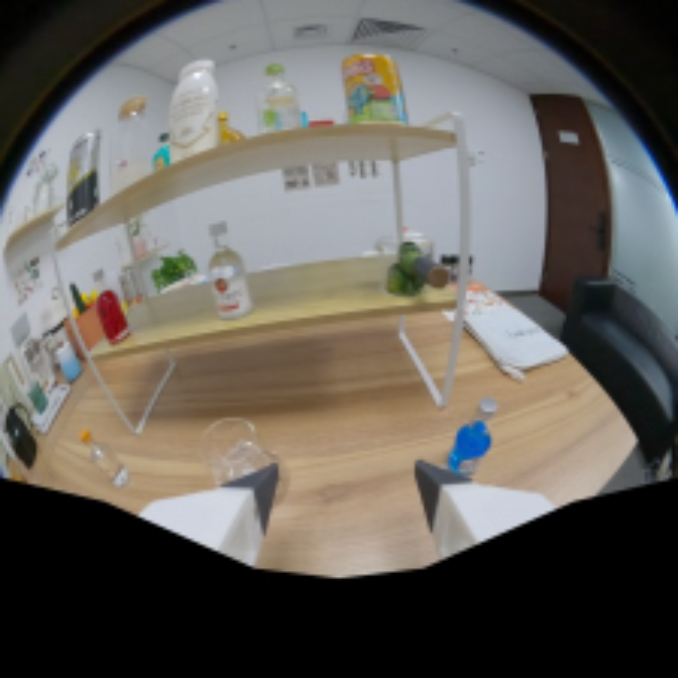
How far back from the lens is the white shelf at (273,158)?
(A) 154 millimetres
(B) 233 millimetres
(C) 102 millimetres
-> B
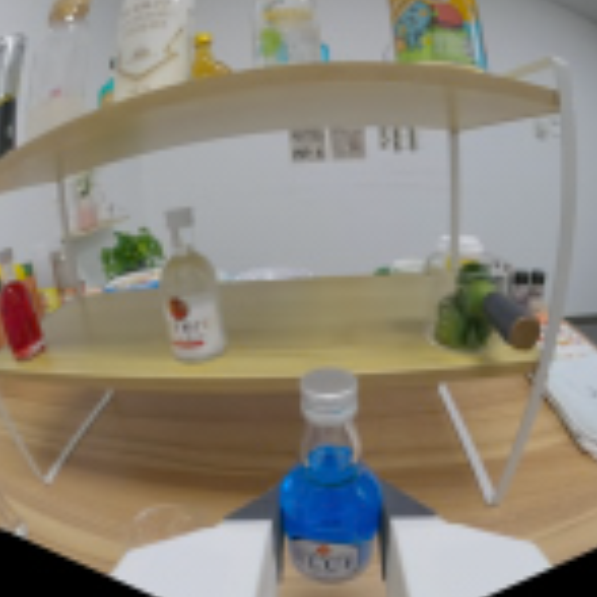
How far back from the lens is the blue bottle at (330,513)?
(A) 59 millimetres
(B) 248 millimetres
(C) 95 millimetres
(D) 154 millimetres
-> C
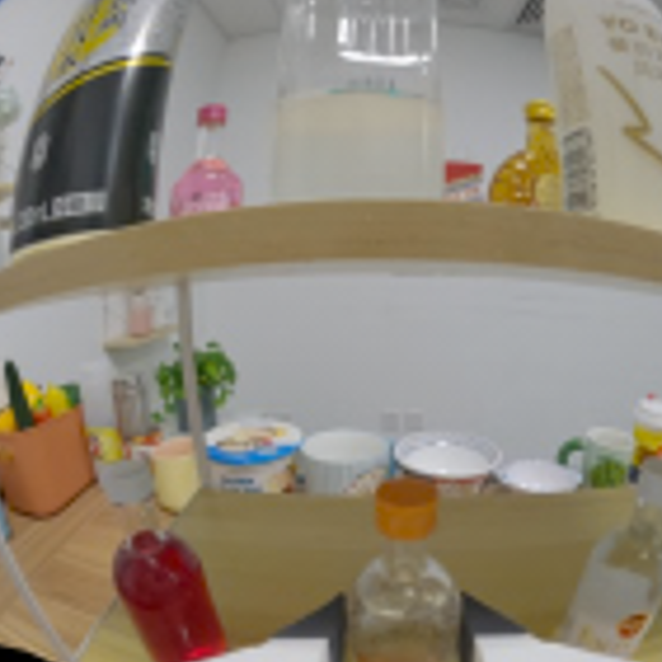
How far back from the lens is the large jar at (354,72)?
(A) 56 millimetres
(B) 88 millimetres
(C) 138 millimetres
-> B
